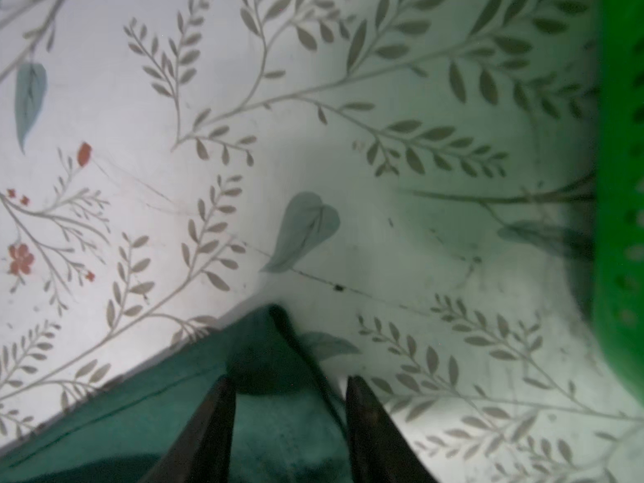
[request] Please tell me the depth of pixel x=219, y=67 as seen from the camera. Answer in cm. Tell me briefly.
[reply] Somewhere near 9.3 centimeters.
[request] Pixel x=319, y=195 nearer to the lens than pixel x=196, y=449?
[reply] No
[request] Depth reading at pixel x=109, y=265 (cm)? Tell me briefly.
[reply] 10.1 centimeters, roughly.
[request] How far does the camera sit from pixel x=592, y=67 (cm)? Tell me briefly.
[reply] It's about 8.9 centimeters away.
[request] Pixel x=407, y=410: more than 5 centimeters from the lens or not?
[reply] Yes
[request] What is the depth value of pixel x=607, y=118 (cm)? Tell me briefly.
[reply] Close to 8.5 centimeters.
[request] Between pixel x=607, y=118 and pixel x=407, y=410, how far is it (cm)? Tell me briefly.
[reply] About 10.1 centimeters apart.
